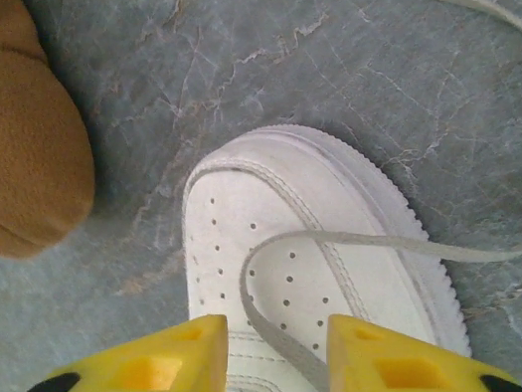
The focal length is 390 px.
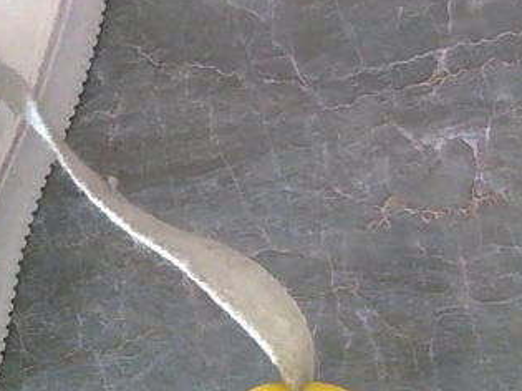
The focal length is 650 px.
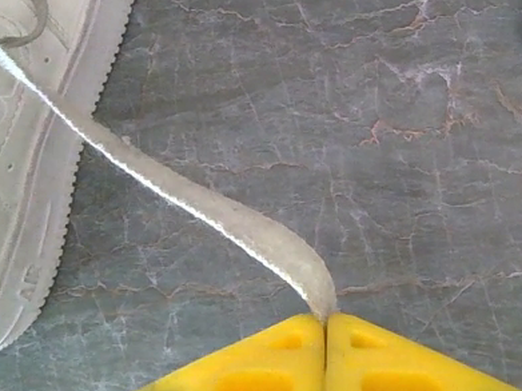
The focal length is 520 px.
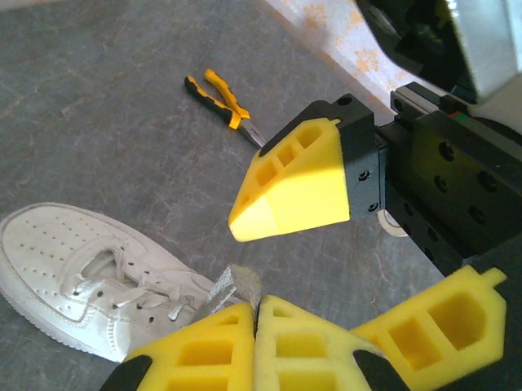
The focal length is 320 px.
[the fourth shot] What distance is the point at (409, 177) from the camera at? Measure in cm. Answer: Somewhere near 14.0cm.
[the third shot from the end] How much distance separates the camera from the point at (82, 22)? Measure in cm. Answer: It's 24.5cm away.
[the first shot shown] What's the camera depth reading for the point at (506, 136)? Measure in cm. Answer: The camera is 12.7cm from the point at (506, 136).
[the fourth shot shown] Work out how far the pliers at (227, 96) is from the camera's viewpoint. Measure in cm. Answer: Looks like 44.7cm.
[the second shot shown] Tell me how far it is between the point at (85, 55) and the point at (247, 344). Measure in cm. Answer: approx 12.5cm
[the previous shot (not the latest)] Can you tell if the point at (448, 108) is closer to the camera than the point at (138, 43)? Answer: Yep.
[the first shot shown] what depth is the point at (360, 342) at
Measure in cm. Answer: 7.6cm or so.
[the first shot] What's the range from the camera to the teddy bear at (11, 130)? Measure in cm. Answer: 20.3cm.
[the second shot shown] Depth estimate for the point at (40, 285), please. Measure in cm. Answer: Its depth is about 25.2cm.
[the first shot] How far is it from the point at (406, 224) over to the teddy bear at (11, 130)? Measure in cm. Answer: ~19.6cm
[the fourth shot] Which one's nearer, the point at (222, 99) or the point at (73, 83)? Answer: The point at (73, 83), by the look of it.
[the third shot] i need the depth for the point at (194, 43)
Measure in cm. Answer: 24.0cm or so.
